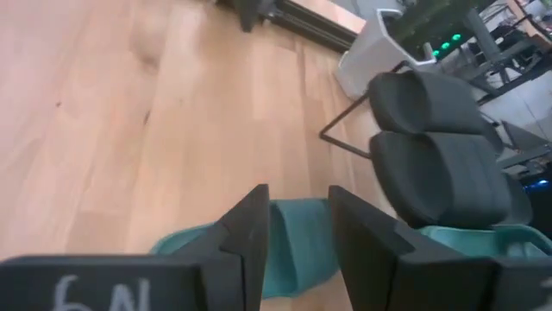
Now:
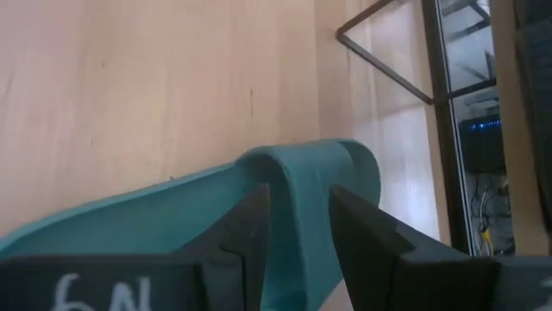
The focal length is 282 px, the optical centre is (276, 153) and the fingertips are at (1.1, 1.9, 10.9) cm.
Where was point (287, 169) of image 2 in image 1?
[283, 212]
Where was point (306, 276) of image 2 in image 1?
[297, 279]
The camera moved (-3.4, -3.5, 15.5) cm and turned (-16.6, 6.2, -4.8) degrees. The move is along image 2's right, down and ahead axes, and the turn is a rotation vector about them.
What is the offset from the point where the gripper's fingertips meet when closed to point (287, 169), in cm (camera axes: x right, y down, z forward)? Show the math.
Same point in image 1: (283, 212)
Lens distortion: small
With the camera's turn undone = (283, 212) rotated by (16.6, -6.2, 4.8) degrees = (251, 129)
Parallax in y = 129 - 169 = -40 px
Pixels from centre = 129 - 153 = -24 px
Depth = (focal length * move down - pixels from centre * move ahead) / parallax = (282 * (-3.5) - (-24) * 15.5) / (-40) = (-987 - (-372)) / (-40) = -615 / (-40) = 15.4 cm
Right of the camera = (x - centre x) * depth / focal length = (287 - 276) * 15.4 / 282 = 0.6 cm
Down from the camera = (y - centre y) * depth / focal length = (169 - 153) * 15.4 / 282 = 0.9 cm
From the fingertips = (right, down, depth) - fingertips = (0.6, 0.9, 15.4) - (1.1, 1.9, 10.9) = (-0.5, -1.0, 4.5) cm
Would the fingertips close on that exact spot? no
